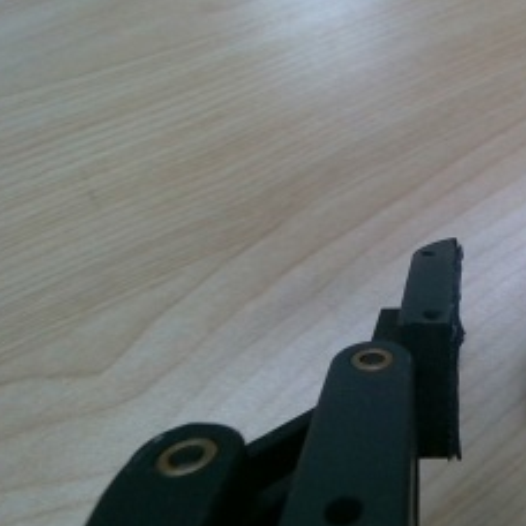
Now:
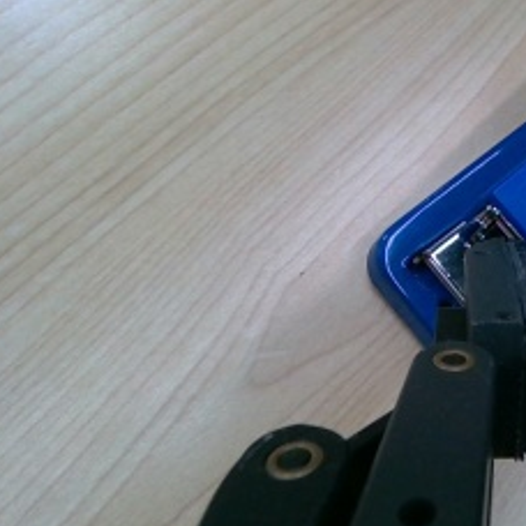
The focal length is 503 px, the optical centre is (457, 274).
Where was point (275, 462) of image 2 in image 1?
on the gripper
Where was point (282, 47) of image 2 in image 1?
out of view
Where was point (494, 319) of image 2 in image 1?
on the gripper
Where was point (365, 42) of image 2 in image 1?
out of view
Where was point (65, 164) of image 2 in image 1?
out of view
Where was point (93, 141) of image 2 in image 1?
out of view
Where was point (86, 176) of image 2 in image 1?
out of view
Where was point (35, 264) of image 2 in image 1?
out of view
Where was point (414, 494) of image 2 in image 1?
on the gripper
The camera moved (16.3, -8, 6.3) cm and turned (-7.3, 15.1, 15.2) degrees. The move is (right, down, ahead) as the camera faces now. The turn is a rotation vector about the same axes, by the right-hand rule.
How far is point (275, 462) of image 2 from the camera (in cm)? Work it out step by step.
Match in image 1: it moves with the camera, so can't triangulate
Depth by eye ≈ 5.9 cm
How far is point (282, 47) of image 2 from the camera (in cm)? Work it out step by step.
Match in image 1: out of view, so can't triangulate
Depth by eye ≈ 14.5 cm
